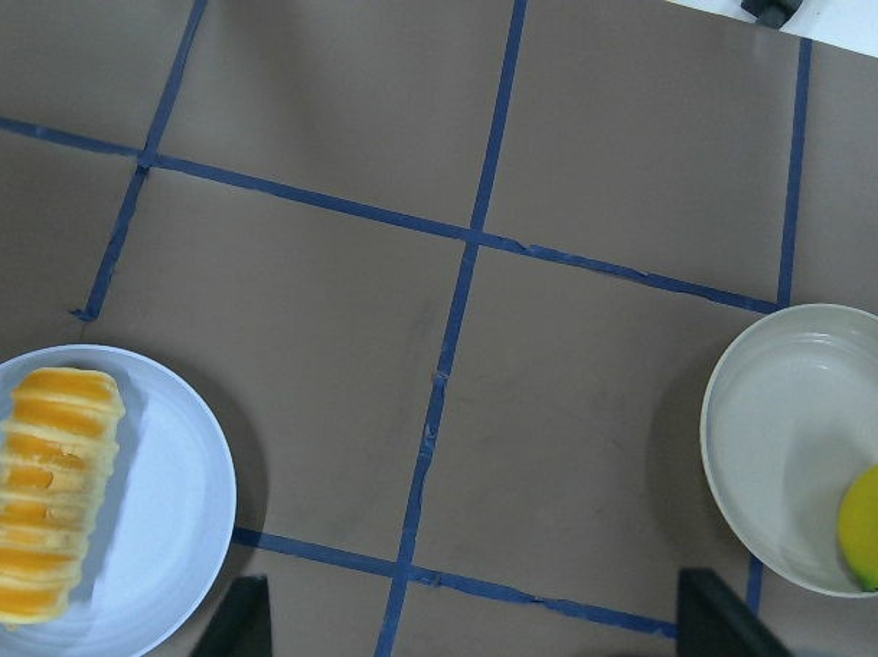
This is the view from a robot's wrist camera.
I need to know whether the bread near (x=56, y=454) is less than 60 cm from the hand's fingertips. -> yes
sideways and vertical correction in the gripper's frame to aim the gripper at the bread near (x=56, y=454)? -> left 22.5 cm and down 3.2 cm
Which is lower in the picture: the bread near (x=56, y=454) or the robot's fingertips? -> the robot's fingertips
